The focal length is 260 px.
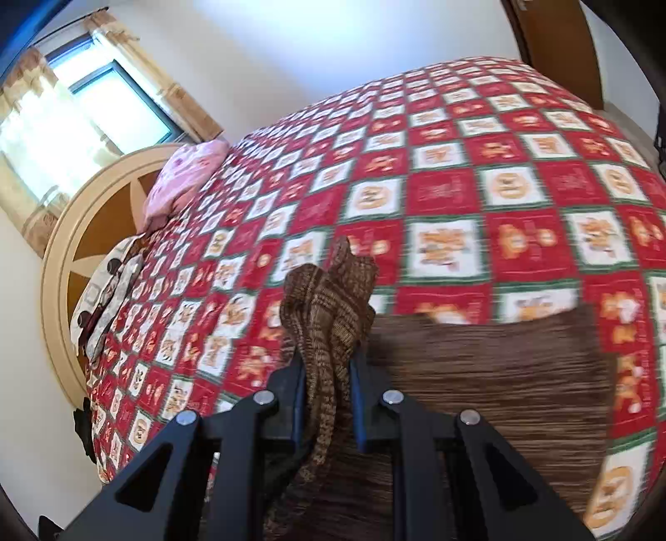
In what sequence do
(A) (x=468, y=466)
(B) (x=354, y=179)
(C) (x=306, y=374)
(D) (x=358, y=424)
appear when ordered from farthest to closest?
(B) (x=354, y=179) > (C) (x=306, y=374) > (D) (x=358, y=424) > (A) (x=468, y=466)

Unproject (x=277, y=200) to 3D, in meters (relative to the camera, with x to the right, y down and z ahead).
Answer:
(-0.093, -0.157, 0.464)

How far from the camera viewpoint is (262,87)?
145.4 centimetres

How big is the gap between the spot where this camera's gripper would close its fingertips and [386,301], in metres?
0.125

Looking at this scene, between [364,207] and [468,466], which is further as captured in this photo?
[364,207]

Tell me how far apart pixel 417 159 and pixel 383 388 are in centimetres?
36.0

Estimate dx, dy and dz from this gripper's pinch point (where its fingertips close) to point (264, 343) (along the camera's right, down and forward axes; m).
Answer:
(-0.071, 0.032, 0.154)

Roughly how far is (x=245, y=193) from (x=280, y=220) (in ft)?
0.814

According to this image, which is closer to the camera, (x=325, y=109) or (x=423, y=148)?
(x=423, y=148)

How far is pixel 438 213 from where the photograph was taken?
265 mm

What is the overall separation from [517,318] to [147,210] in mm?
1324

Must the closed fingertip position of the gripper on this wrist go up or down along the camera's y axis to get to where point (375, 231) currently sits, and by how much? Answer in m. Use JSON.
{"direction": "up", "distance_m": 0.098}

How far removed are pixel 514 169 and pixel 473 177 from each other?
0.064 meters

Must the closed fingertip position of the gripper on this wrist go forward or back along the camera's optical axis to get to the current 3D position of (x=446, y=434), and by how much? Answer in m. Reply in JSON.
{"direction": "back", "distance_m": 0.068}

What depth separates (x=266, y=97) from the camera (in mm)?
1528

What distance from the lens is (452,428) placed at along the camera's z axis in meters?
0.063

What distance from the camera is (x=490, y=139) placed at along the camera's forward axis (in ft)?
0.941

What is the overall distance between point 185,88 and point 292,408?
2.213m

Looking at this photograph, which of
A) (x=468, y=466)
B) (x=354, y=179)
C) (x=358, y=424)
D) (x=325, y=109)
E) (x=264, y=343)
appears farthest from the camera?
(x=325, y=109)

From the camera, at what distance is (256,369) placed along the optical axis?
10.56 inches

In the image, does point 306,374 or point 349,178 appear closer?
point 306,374

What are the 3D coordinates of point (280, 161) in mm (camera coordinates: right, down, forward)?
(-119, -319, 608)

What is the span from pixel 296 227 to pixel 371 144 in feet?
0.742

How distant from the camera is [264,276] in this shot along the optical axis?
0.349 m

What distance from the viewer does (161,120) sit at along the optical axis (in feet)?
3.923

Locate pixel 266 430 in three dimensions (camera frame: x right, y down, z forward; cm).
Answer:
(-1.7, 4.3, 6.5)

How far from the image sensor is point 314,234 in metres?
0.348
